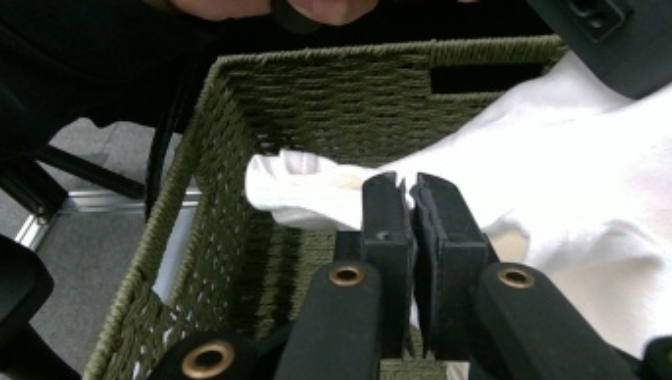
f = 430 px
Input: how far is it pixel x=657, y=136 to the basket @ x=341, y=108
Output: 265 mm
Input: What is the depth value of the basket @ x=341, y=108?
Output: 329 mm
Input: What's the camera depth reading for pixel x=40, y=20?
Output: 176 mm
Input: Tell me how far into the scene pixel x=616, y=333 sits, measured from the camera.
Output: 85 mm
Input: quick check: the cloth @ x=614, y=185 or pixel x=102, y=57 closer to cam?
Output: the cloth @ x=614, y=185
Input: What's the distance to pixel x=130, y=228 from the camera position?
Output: 1228 mm
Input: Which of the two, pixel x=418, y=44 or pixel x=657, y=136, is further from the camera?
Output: pixel x=418, y=44
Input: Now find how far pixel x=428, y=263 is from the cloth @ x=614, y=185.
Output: 42 mm
